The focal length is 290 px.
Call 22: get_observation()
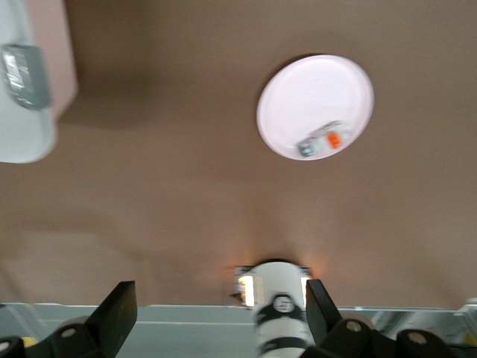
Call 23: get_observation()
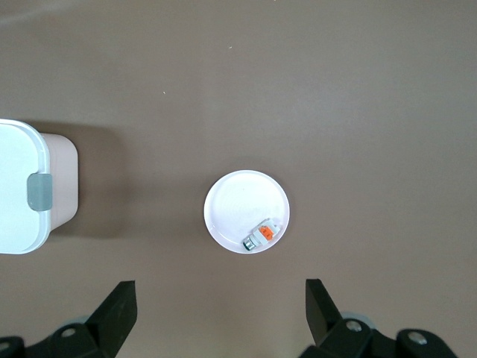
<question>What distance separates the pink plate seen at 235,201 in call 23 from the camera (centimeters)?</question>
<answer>63.4 cm</answer>
